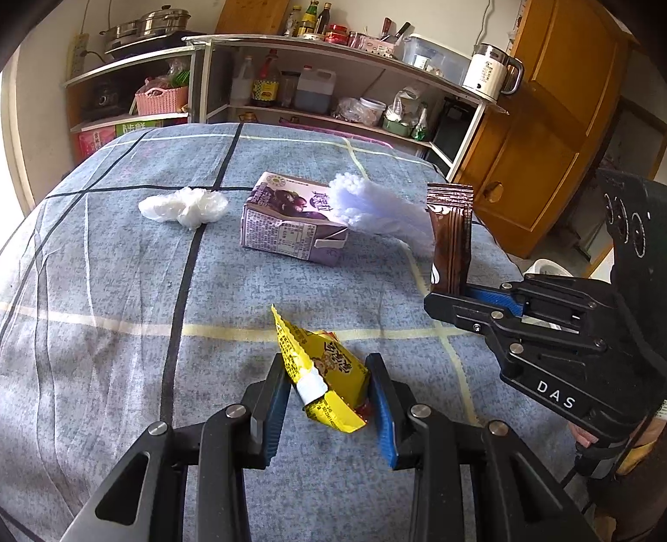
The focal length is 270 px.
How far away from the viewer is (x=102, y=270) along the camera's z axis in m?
0.132

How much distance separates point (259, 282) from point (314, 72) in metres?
1.145

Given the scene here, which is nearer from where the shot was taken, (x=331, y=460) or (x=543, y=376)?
(x=543, y=376)

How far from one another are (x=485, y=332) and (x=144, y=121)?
1198 mm

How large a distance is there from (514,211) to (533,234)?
0.253 metres

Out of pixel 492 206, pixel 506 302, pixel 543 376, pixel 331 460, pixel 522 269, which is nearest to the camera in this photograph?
pixel 543 376

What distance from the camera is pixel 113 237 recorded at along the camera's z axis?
0.153m

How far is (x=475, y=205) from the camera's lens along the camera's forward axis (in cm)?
119.0

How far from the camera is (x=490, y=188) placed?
111.8 cm

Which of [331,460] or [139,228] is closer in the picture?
[331,460]

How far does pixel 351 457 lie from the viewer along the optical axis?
100 millimetres

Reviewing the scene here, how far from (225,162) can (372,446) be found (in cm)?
29.7

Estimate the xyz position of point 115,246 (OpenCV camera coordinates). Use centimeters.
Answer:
(-16.1, -2.2, 14.8)

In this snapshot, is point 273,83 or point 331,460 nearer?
point 331,460

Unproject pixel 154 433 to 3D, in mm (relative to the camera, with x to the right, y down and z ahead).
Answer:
(-55, 48, 55)

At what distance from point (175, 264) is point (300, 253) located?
0.283 feet

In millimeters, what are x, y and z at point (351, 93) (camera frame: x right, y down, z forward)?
(89, -862, 1077)

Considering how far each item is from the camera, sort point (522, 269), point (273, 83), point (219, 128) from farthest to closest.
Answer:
point (522, 269) → point (273, 83) → point (219, 128)

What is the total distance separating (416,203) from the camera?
0.290m

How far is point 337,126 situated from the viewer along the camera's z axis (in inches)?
42.70

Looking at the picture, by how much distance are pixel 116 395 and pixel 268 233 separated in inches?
5.20

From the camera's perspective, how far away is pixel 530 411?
130mm

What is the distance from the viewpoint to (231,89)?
0.893m
